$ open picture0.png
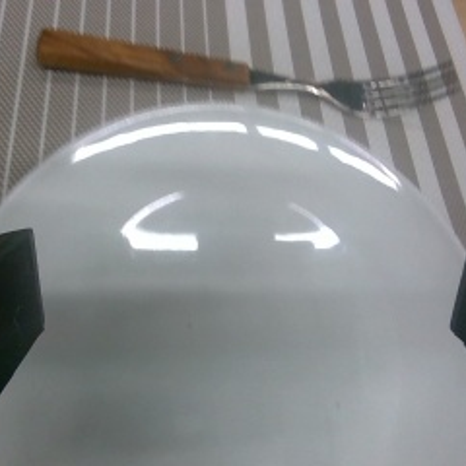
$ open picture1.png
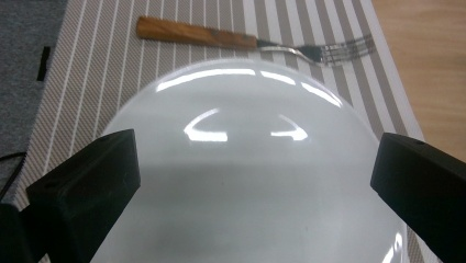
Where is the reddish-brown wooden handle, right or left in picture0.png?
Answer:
Left
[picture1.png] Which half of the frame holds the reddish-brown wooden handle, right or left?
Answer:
Left
